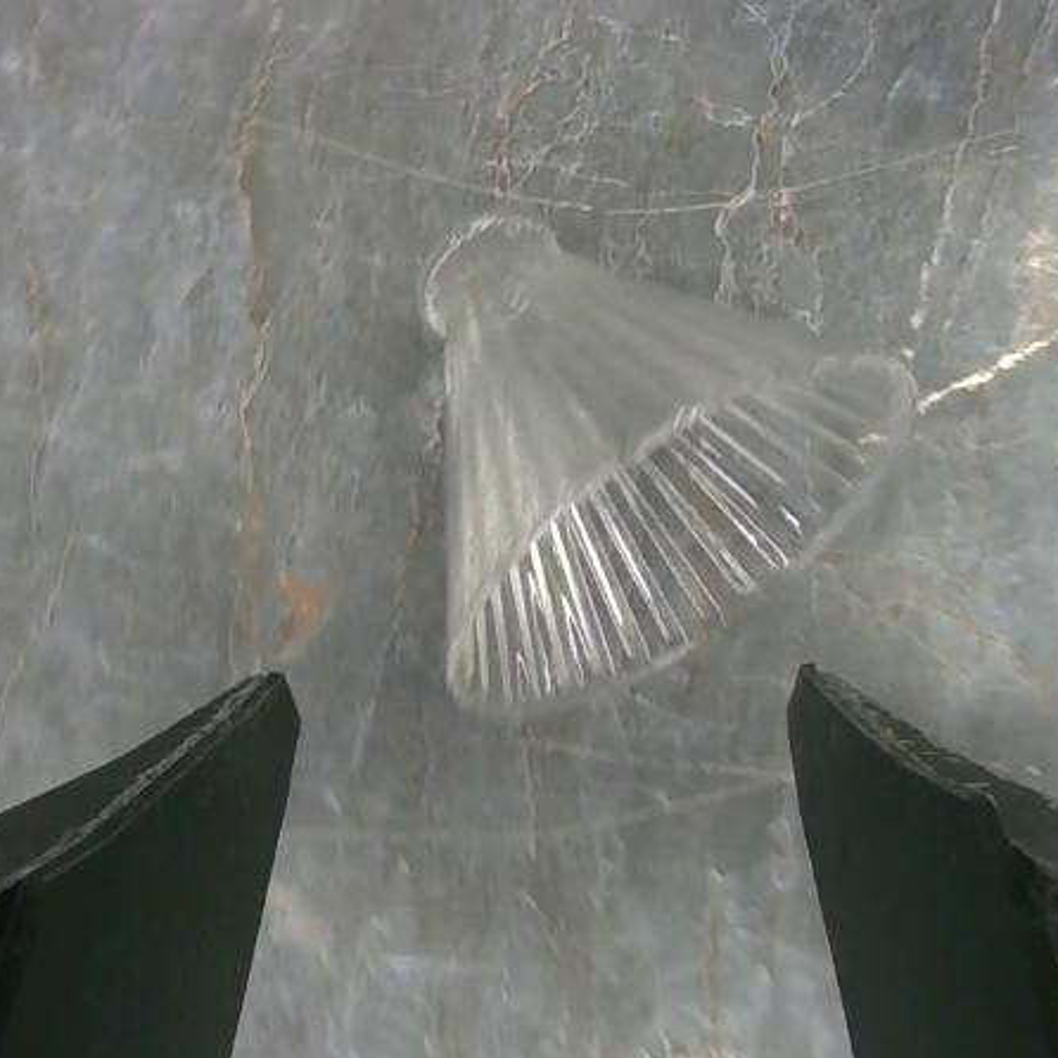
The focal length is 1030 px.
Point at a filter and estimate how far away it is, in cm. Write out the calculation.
Pixel: (674, 440)
Endpoints: (526, 711), (688, 296)
Span in pixels = sqrt((688 - 526)^2 + (711 - 296)^2) = 445 px
Physical span ≈ 10.0 cm
Depth = focal length * physical span / span in pixels = 1030 * 10.0 / 445 = 23.1 cm
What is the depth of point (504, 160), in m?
0.228
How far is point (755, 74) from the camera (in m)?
0.217
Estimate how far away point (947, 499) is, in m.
0.217
